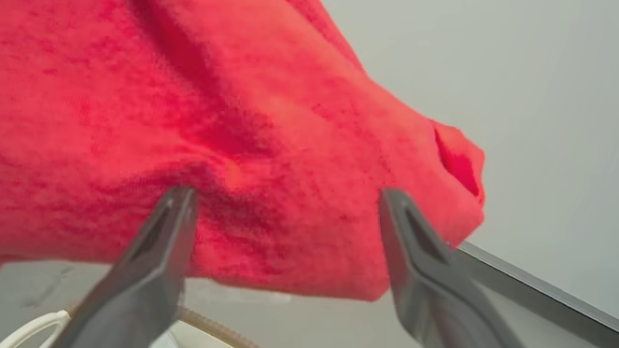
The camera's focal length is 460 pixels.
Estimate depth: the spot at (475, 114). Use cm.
58.8 cm.
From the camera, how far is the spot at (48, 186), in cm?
10.2 cm.
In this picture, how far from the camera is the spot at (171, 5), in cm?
10.6 cm.
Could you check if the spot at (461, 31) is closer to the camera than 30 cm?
Nope.
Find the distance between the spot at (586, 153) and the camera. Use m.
0.550 m.
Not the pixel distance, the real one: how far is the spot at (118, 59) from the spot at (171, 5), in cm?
1.9 cm.
